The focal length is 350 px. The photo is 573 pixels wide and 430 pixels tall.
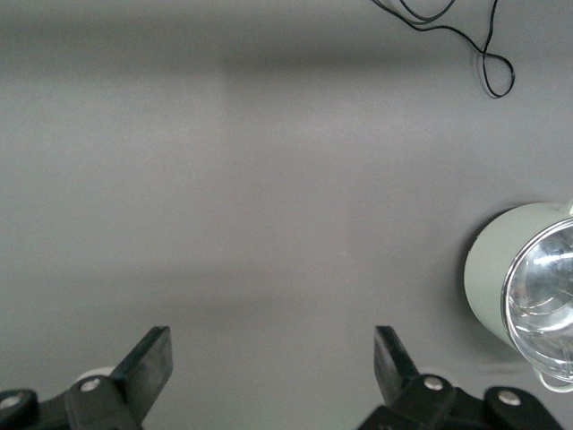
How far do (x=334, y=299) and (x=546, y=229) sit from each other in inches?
13.30

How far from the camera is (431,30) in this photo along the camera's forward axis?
0.557 m

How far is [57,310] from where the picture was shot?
63.3 cm

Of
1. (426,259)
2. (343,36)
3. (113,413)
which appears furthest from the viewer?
(426,259)

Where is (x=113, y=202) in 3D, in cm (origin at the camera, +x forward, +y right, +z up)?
(60.4, -30.8, 2.4)

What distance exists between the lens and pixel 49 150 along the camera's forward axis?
593 millimetres

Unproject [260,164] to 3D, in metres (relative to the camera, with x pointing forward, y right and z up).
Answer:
(0.590, -0.048, 0.088)

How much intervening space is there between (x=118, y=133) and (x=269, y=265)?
0.344 meters

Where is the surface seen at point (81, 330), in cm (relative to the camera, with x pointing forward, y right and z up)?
(63.8, -38.7, -21.2)

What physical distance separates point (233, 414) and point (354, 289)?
1.105 ft

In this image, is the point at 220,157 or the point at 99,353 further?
the point at 99,353

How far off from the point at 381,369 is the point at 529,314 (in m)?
0.587

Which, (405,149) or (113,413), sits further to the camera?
(405,149)

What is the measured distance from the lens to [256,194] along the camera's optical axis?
59.8cm

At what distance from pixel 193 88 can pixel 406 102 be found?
354 mm

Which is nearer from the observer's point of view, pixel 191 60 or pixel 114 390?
pixel 114 390

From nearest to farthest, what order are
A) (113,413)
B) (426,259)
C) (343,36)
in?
(113,413) < (343,36) < (426,259)

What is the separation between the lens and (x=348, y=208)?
599 millimetres

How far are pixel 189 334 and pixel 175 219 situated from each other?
0.709 feet

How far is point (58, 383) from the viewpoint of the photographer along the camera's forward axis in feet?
2.148

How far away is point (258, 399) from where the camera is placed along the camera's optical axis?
2.149ft

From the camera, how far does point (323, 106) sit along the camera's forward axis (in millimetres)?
575

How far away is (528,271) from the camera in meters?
0.566
